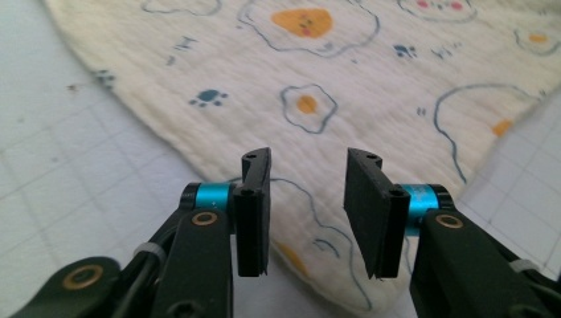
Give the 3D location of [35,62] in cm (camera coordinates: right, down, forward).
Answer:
(-13.7, -5.3, 15.9)

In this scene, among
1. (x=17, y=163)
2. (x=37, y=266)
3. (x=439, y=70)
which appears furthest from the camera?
(x=439, y=70)

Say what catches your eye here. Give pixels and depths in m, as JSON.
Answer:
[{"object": "fabric", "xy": [311, 113], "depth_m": 0.152}]

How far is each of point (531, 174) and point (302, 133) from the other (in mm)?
116

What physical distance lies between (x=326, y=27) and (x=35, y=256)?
195 mm

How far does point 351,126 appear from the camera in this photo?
0.15 m

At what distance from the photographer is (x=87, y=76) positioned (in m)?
0.16

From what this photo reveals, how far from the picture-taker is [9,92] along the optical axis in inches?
5.78

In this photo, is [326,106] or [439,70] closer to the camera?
[326,106]

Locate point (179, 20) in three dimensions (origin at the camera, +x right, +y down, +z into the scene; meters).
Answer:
(-0.066, -0.090, 0.186)

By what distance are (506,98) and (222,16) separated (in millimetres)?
183

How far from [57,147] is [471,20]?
0.27 meters

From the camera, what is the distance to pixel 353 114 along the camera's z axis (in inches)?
6.06

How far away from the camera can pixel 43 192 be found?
0.12 meters

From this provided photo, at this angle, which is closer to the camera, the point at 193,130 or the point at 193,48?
the point at 193,130

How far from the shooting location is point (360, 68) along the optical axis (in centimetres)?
17.3

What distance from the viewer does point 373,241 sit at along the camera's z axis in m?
0.08

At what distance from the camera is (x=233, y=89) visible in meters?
0.16
